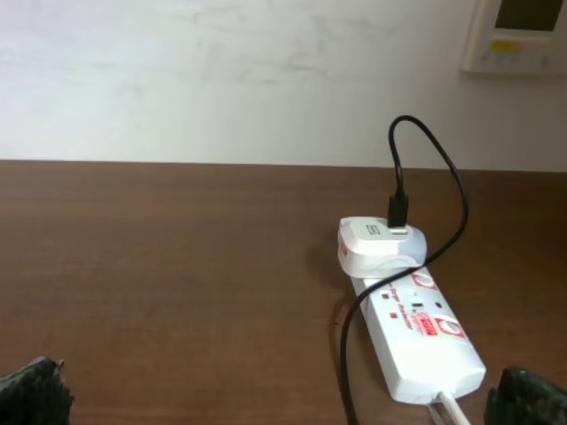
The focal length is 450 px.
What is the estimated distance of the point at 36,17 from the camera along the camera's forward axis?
0.51m

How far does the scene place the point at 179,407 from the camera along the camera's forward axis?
0.916 feet

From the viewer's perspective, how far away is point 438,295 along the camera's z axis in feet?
1.19

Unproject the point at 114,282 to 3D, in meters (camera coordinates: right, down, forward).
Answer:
(-0.143, 0.060, 0.381)

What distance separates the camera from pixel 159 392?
0.946ft

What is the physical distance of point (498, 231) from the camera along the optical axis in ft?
1.66

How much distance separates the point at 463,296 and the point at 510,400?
33.3cm

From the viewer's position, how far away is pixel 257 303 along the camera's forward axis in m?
0.37

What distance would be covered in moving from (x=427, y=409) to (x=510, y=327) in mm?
125

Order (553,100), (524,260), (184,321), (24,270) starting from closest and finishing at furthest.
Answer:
(184,321) → (24,270) → (524,260) → (553,100)

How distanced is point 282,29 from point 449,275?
0.34 m

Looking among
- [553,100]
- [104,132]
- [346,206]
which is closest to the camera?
[346,206]

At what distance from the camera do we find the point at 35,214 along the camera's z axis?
18.53 inches

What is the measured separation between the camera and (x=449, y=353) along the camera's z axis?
0.991 ft

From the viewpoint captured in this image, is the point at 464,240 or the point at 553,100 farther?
the point at 553,100

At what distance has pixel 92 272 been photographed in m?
0.39

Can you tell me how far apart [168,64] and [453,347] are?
17.48 inches

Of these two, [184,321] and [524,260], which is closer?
[184,321]

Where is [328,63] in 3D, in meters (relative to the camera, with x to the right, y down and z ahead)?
(0.056, -0.186, 0.564)

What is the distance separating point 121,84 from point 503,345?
0.50 meters

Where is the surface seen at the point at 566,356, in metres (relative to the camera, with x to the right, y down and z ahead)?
(0.217, 0.110, 0.342)

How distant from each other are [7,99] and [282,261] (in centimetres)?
40.3
